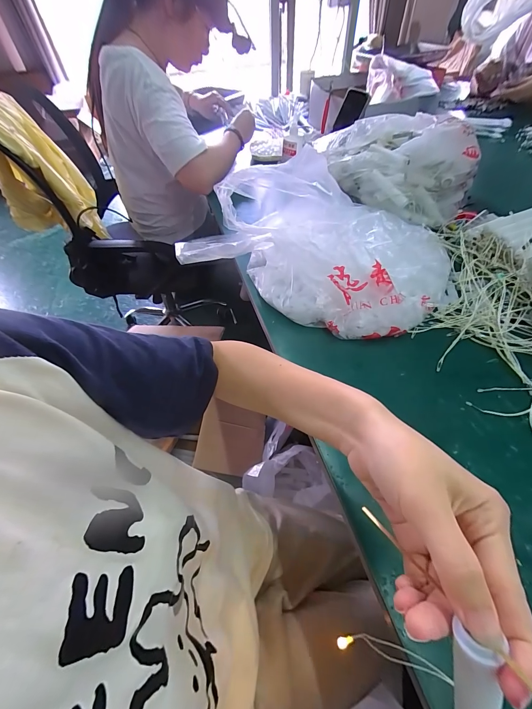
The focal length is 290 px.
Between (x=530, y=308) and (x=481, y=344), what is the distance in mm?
88

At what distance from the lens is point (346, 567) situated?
50.3 cm

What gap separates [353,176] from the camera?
587 mm

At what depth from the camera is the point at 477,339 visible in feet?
1.319

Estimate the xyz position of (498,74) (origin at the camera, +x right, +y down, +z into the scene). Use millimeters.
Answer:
(669, -815, 852)

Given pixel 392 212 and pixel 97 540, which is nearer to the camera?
pixel 97 540

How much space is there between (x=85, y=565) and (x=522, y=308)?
0.542 meters

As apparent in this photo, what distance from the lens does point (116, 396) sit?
229 millimetres

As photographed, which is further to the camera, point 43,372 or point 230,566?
point 230,566

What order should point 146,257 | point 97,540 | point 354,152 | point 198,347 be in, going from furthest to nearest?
point 146,257 → point 354,152 → point 198,347 → point 97,540

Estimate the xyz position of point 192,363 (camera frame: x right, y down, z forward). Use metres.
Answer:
(-0.074, 0.007, 0.289)

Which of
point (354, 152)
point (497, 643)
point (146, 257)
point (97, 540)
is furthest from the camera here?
point (146, 257)

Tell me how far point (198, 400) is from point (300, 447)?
0.632 metres

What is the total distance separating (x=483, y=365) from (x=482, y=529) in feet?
0.943

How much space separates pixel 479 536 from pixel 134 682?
8.18 inches

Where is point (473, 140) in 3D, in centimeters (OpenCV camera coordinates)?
(34.3, -35.8, 49.1)

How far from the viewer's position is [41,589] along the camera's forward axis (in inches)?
5.29

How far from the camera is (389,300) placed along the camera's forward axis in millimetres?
393

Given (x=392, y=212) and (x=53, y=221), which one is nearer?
(x=392, y=212)

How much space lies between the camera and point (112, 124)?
0.747 m

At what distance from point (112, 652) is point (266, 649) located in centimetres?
35.8

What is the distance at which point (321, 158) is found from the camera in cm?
43.8

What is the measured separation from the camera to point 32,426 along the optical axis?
0.551 ft
